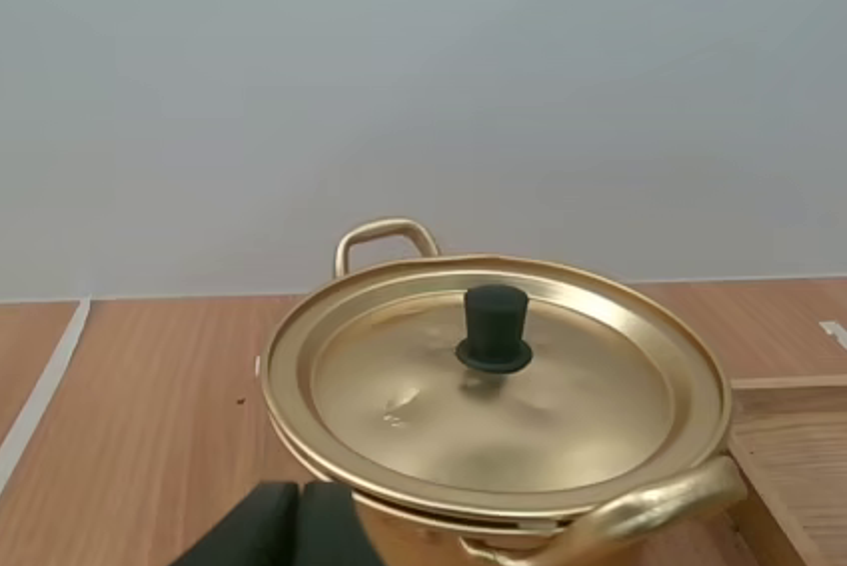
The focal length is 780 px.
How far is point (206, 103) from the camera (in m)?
0.44
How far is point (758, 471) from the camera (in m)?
0.32
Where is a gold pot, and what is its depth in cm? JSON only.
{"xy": [520, 415], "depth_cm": 26.3}
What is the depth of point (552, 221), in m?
0.49
